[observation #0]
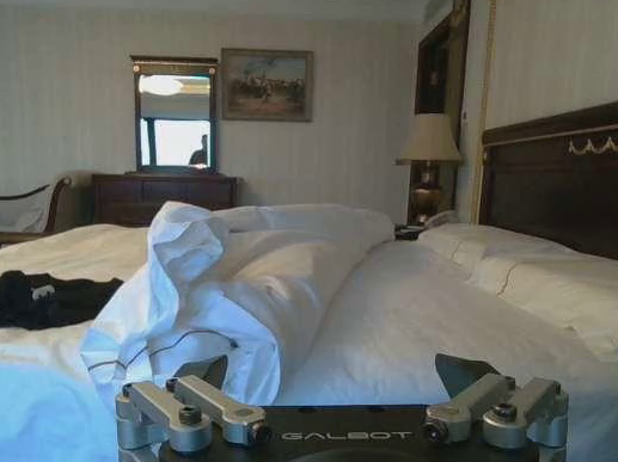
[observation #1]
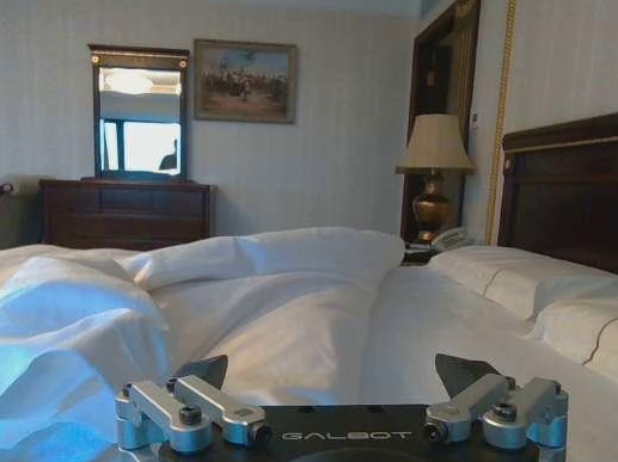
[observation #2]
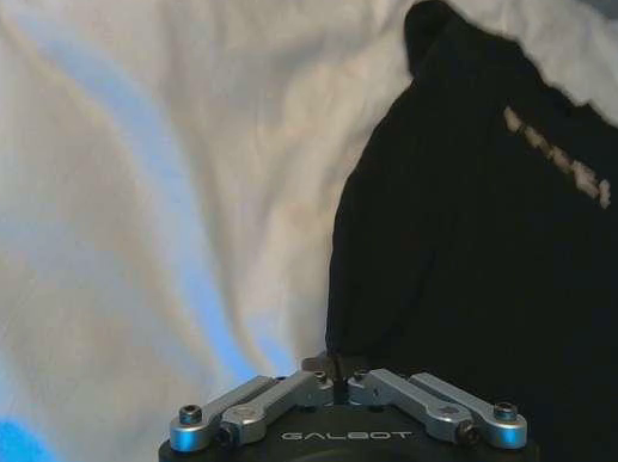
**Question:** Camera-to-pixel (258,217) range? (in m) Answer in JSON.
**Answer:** {"result_m": 0.31}

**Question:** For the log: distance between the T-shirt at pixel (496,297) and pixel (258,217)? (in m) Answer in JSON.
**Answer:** {"result_m": 0.19}

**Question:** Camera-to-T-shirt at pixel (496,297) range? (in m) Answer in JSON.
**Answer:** {"result_m": 0.36}

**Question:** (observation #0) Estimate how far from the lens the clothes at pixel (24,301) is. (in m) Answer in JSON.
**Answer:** {"result_m": 0.96}

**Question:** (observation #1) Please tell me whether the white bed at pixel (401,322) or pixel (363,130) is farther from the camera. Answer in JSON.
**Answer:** {"result": "pixel (363,130)"}

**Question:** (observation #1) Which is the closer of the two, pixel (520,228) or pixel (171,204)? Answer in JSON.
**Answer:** {"result": "pixel (520,228)"}

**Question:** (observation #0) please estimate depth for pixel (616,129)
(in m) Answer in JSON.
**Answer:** {"result_m": 1.60}

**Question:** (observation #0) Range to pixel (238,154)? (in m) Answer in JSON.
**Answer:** {"result_m": 4.30}

